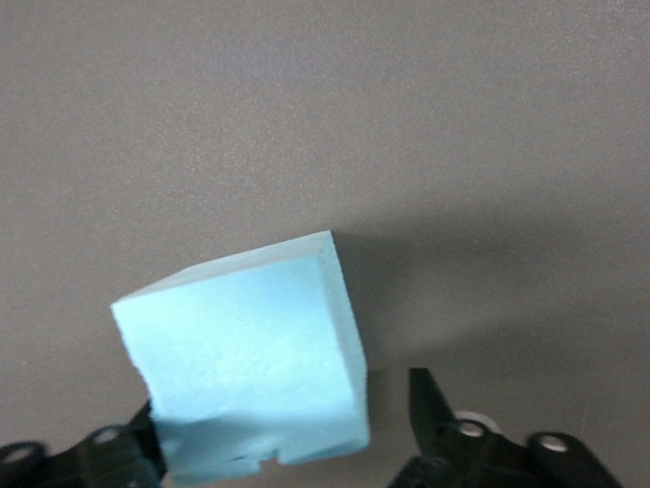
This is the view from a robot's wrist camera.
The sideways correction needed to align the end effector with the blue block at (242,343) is 1.3 centimetres left.
